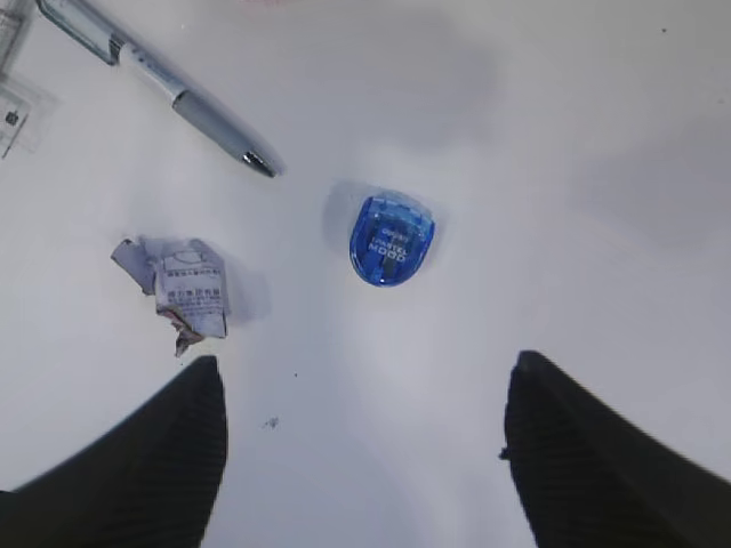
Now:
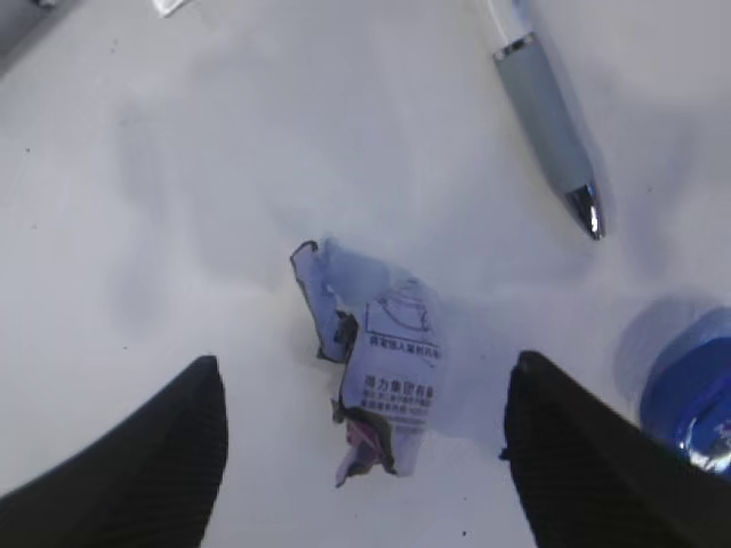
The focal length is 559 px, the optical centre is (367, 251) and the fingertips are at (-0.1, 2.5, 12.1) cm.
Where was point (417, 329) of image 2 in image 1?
[198, 262]
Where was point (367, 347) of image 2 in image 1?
[166, 279]
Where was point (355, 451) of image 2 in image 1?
[180, 333]
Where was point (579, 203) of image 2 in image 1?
[252, 162]
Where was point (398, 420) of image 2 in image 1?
[197, 309]
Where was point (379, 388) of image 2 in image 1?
[178, 296]
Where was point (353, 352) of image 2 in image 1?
[156, 283]
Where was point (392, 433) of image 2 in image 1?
[188, 312]
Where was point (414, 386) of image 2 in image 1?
[202, 290]
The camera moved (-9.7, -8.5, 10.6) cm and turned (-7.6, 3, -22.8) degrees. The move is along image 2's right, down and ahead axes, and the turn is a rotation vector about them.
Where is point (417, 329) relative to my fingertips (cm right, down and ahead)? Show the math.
Match in image 1: (198, 262)
Lens distortion: small
Corrected for the turn = (198, 262) rotated by (7.6, -3, 22.8) degrees = (188, 114)
Parallax in x = 188 − 417 = -229 px
Pixels from centre = 188 − 367 = -179 px
Depth = (focal length × move right − pixels from centre × move ahead) / parallax = (559 × (-9.7) − (-179) × 10.6) / (-229) = (-5422.3 − (-1897.4)) / (-229) = -3524.9 / (-229) = 15.4 cm
Right of the camera = (x − centre x) × depth / focal length = (417 − 367) × 15.4 / 559 = 1.4 cm
Down from the camera = (y − centre y) × depth / focal length = (329 − 251) × 15.4 / 559 = 2.1 cm
Offset = (right, down, depth) − fingertips = (1.4, 2.1, 15.4) − (-0.1, 2.5, 12.1) = (1.5, -0.4, 3.3) cm
Would the fingertips close on that exact spot? no
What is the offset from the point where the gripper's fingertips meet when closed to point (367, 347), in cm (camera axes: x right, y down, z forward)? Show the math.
Match in image 1: (166, 279)
Lens distortion: small
Corrected for the turn = (166, 279) rotated by (7.6, -3, 22.8) degrees = (150, 118)
Parallax in y = 118 − 347 = -229 px
Pixels from centre = 118 − 251 = -133 px
Depth = (focal length × move down − pixels from centre × move ahead) / parallax = (559 × (-8.5) − (-133) × 10.6) / (-229) = (-4751.5 − (-1409.8)) / (-229) = -3341.7 / (-229) = 14.6 cm
Right of the camera = (x − centre x) × depth / focal length = (367 − 367) × 14.6 / 559 = 0.0 cm
Down from the camera = (y − centre y) × depth / focal length = (347 − 251) × 14.6 / 559 = 2.5 cm
Offset = (right, down, depth) − fingertips = (0.0, 2.5, 14.6) − (-0.1, 2.5, 12.1) = (0.1, 0.0, 2.5) cm
Would the fingertips close on that exact spot? no
